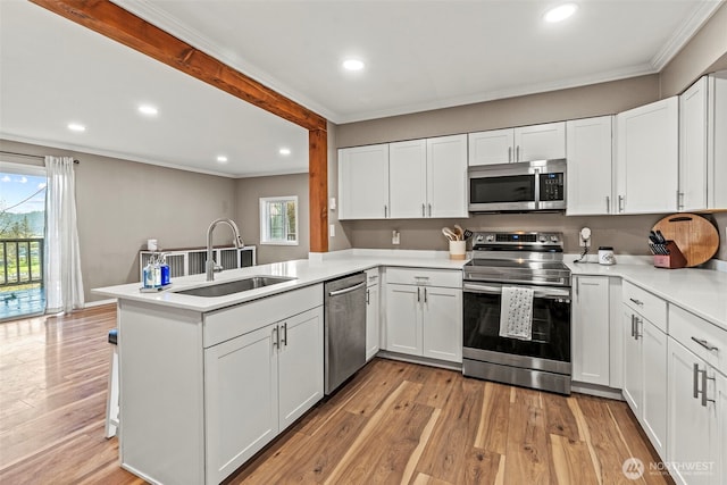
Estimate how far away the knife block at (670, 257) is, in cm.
244.5
